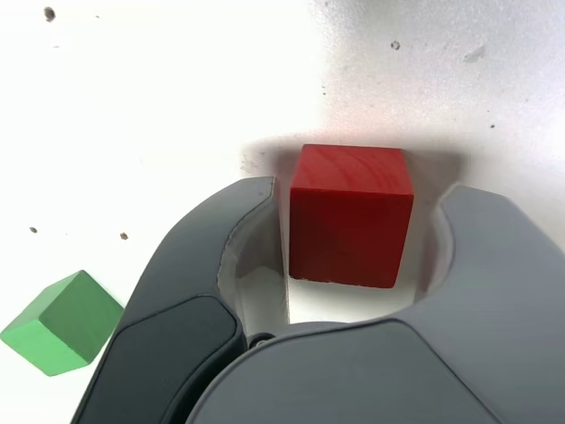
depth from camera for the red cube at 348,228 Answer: 12.2 cm
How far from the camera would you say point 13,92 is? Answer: 16.1 cm
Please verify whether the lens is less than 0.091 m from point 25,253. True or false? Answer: False
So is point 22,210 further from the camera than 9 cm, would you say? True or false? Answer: True
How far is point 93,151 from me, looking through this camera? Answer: 17.1 cm
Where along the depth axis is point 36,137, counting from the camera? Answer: 17.1 cm
